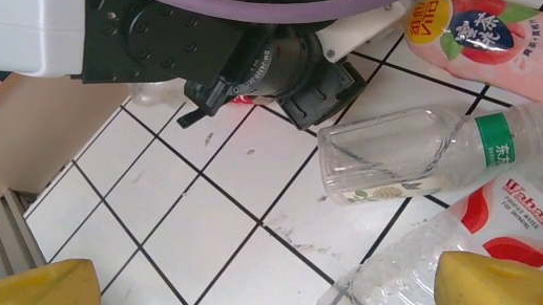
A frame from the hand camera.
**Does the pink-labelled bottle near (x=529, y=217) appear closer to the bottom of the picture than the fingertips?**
no

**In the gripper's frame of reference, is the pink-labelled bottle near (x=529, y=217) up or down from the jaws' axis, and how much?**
down by 79 millimeters

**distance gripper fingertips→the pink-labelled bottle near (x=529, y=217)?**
210 millimeters

